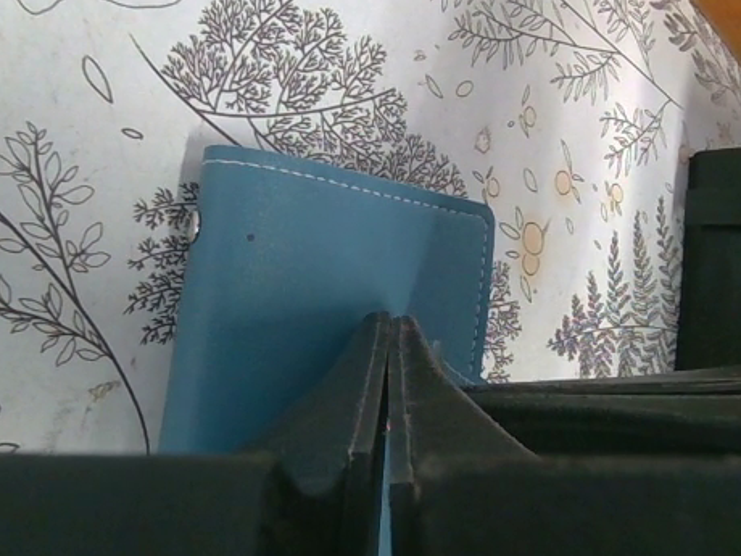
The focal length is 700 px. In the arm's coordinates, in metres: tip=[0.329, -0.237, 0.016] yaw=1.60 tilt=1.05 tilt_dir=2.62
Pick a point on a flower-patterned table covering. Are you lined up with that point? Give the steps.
Flower-patterned table covering: at (18, 18)
Going straight down, the gripper lands at: (335, 319)
Offset right in the image ≈ -0.067 m
Offset up in the image ≈ 0.058 m
Image right, in the arm's axes = (cos(yaw), sin(yaw)) = (cos(1.60), sin(1.60)) = (-0.029, 1.000)
Image up, in the arm's axes = (-sin(yaw), cos(yaw)) = (-1.000, -0.029)
Move = offset right × image right + offset up × image up = -0.067 × (-0.029, 1.000) + 0.058 × (-1.000, -0.029) = (-0.056, -0.069) m
Goal = tip + move = (0.329, -0.237) + (-0.056, -0.069) = (0.273, -0.306) m
Distance to move = √((-0.056)² + (-0.069)²) = 0.089 m
Lined up (within 0.02 m)? 0.089 ≥ 0.02, so no
